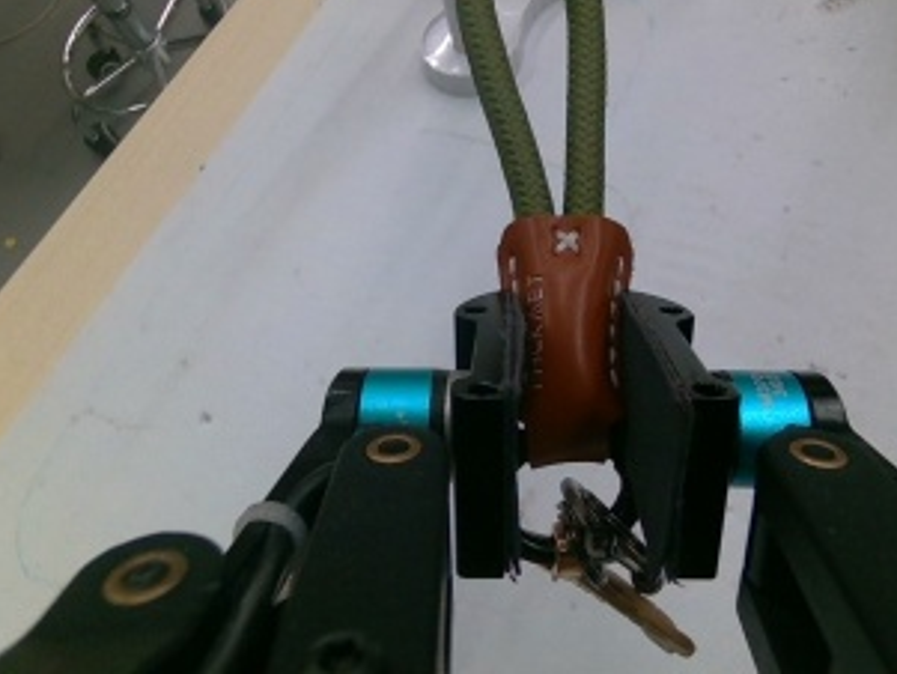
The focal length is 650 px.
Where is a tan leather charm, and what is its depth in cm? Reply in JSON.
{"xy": [564, 254], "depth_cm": 11.8}
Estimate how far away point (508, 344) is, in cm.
9.2
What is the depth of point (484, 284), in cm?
31.9
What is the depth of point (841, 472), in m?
0.068
